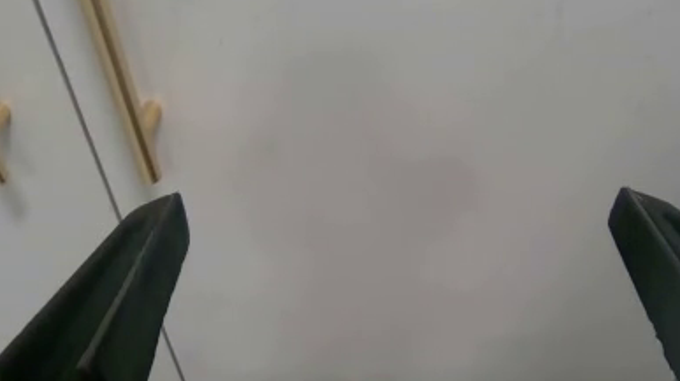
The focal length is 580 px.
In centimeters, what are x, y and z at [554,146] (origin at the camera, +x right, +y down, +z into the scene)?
(10.9, -2.2, 28.7)

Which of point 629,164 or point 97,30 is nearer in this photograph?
point 97,30

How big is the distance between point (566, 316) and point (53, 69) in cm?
33.2

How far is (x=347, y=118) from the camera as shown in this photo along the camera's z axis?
27.7cm

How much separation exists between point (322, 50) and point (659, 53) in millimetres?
152

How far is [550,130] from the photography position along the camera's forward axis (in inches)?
11.08

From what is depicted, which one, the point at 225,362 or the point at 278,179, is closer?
the point at 278,179

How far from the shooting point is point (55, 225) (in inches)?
12.54

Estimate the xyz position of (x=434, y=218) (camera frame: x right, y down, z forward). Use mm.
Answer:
(54, 16, 317)

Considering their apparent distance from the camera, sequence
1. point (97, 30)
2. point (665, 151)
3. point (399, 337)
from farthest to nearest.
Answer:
point (399, 337) > point (665, 151) > point (97, 30)

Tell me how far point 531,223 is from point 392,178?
88 millimetres

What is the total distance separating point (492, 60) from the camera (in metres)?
0.259

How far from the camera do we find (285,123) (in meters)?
0.279

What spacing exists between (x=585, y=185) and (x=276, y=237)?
0.172 metres

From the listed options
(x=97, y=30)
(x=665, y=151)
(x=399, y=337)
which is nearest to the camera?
(x=97, y=30)

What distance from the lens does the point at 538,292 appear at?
0.357m

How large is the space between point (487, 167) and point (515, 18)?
0.079 m

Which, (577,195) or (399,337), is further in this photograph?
(399,337)

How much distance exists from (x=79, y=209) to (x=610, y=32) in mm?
278

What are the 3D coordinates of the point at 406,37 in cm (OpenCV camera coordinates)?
(2.9, -6.6, 25.2)

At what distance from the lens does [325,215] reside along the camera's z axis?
315 millimetres

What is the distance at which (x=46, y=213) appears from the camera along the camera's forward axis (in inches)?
12.33

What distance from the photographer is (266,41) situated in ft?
0.829
